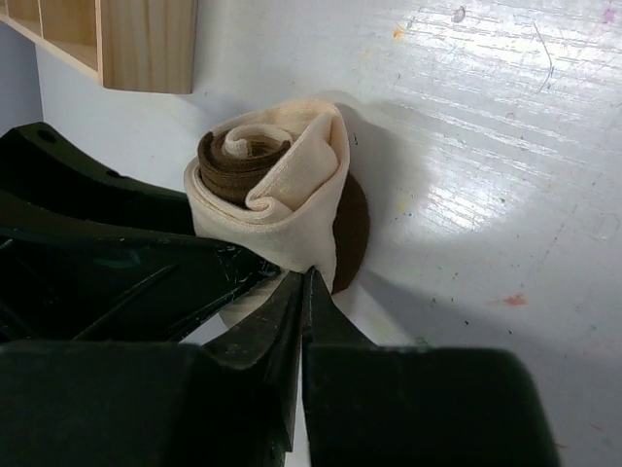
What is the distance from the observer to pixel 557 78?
0.317 feet

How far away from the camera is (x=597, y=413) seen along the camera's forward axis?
0.104m

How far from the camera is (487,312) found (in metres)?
0.121

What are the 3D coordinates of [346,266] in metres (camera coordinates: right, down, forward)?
(0.012, 0.014, 0.161)

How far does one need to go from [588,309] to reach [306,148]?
0.092 metres

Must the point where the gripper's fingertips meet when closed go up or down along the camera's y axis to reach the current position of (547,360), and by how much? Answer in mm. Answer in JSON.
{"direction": "down", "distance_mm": 19}

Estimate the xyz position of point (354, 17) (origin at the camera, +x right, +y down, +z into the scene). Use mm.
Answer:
(13, -77, 136)

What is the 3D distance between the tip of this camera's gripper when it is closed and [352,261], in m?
0.022

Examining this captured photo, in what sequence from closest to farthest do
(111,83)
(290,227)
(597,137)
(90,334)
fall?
(597,137)
(290,227)
(90,334)
(111,83)

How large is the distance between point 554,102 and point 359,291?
9.5 centimetres

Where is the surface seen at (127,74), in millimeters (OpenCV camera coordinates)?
(-99, -81, 196)

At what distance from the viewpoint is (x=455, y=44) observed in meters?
0.113

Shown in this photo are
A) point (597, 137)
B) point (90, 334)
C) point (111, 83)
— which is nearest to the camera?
point (597, 137)

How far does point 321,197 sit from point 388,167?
29mm

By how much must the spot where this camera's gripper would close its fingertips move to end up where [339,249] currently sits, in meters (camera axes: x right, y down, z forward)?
(0.014, -0.011, 0.013)

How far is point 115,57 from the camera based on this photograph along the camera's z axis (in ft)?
0.616

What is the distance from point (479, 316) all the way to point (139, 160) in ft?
0.897

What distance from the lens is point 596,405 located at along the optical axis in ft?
0.341

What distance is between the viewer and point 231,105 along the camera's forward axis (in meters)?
0.198

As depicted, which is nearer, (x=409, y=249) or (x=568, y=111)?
(x=568, y=111)

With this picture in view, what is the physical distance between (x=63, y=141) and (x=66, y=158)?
0.014 meters

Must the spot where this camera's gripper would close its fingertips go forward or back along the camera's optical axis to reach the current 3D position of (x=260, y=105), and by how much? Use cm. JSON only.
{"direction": "forward", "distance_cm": 3.2}

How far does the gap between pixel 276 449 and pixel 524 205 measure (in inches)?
3.54

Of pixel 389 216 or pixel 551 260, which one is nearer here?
pixel 551 260

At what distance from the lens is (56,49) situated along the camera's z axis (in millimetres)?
233

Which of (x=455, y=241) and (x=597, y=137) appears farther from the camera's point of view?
(x=455, y=241)

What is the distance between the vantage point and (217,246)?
13.7cm
